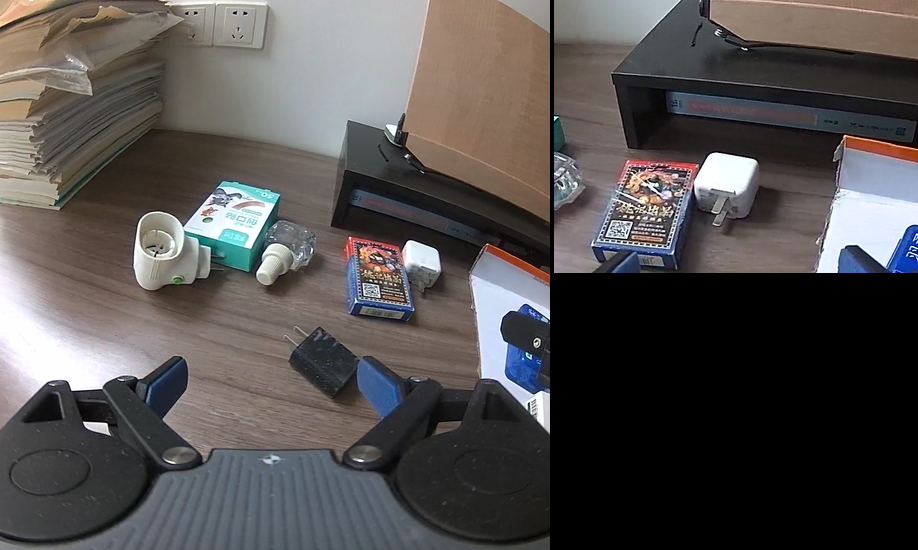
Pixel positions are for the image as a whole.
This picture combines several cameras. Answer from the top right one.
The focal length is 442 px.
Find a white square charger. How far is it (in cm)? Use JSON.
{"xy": [727, 188], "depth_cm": 30.9}
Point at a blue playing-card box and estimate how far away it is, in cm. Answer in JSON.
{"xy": [644, 217], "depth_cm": 29.7}
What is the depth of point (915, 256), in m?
0.24
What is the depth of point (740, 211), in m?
0.32
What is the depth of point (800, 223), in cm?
31.8
